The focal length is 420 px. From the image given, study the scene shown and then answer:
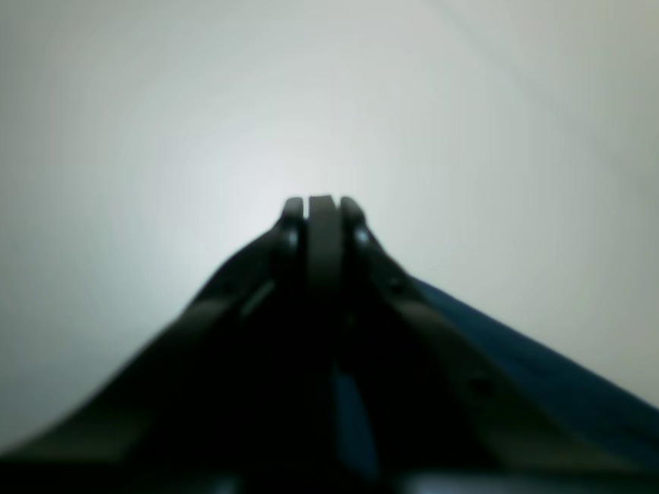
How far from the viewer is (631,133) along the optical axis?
33.1cm

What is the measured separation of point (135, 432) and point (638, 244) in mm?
323

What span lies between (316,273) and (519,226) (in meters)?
0.203

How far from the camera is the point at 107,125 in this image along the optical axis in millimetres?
228

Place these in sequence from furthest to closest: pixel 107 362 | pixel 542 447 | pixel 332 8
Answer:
pixel 332 8
pixel 107 362
pixel 542 447

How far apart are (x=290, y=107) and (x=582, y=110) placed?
0.231 metres

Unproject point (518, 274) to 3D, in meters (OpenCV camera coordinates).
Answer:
(0.110, 0.016, 0.247)

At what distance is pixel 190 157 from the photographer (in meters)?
0.231

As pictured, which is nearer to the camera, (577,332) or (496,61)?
(577,332)

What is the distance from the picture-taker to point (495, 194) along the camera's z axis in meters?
0.271

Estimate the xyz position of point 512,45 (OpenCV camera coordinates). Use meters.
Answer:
(0.149, -0.166, 0.347)

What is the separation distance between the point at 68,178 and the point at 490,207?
24.3cm

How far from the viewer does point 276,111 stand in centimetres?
26.0

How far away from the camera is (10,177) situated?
202 millimetres

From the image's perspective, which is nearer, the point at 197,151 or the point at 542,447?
the point at 542,447

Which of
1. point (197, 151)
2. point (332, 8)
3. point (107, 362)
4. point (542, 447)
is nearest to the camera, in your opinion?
point (542, 447)

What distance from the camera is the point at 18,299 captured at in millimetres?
179

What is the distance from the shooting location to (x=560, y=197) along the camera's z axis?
11.10 inches

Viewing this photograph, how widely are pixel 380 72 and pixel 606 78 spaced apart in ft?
0.673

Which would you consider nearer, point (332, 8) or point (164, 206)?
point (164, 206)

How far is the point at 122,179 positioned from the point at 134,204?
1.7 cm

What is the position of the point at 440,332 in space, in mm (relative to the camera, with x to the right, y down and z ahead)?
(20, 15, 74)

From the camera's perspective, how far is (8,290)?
180 mm
